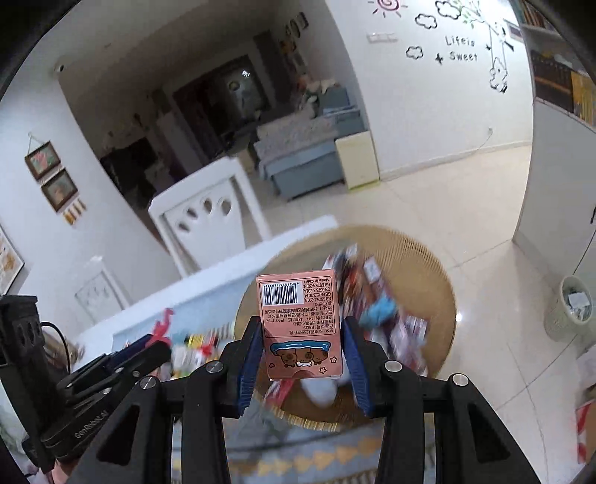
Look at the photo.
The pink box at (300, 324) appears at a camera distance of 118 mm.
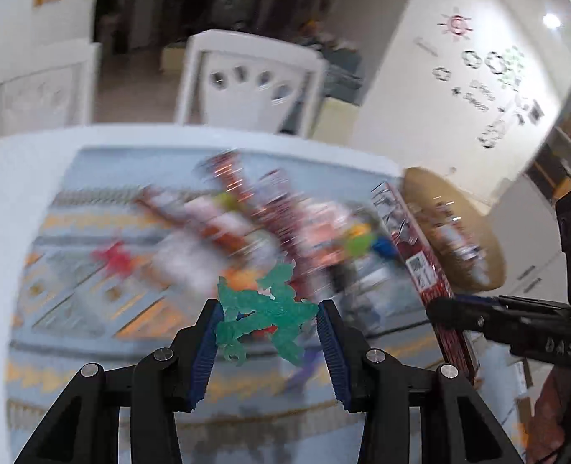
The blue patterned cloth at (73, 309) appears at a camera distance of 177 mm.
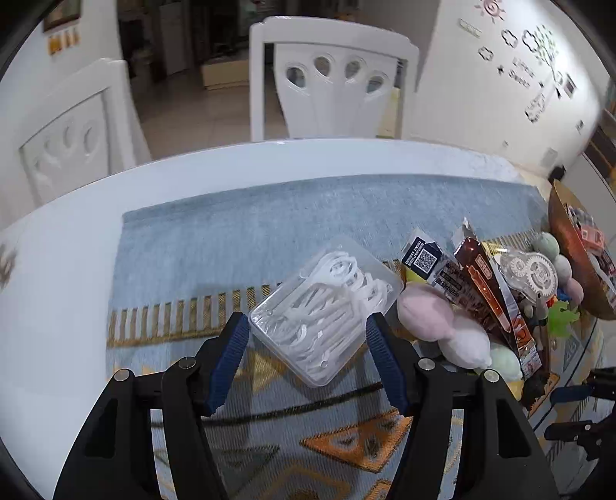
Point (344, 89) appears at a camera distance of 406 mm.
